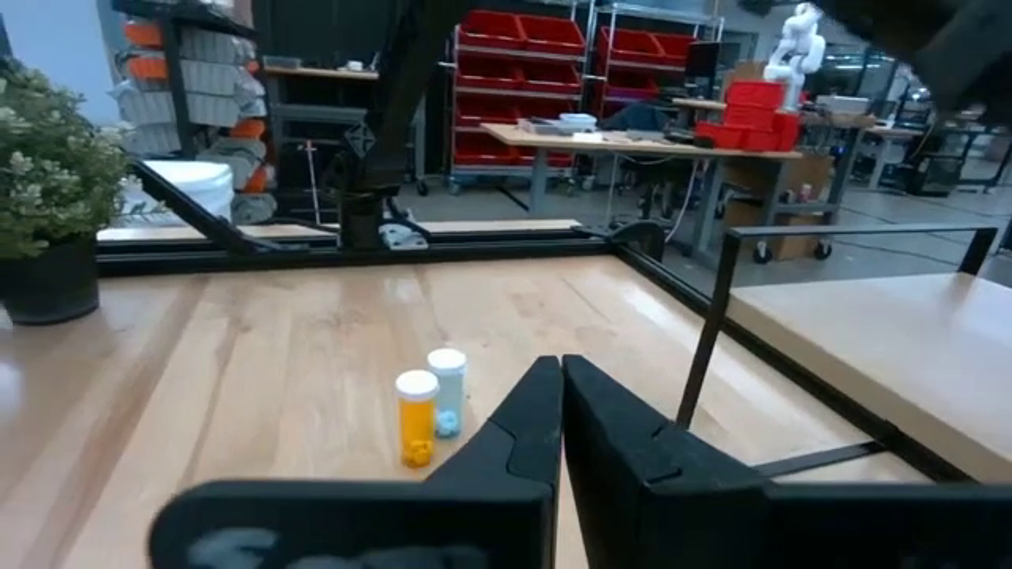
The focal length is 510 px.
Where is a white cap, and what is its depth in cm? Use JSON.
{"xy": [416, 381], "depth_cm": 32.3}
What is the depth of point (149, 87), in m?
2.13
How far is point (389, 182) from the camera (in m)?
0.62
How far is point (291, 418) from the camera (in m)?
0.37
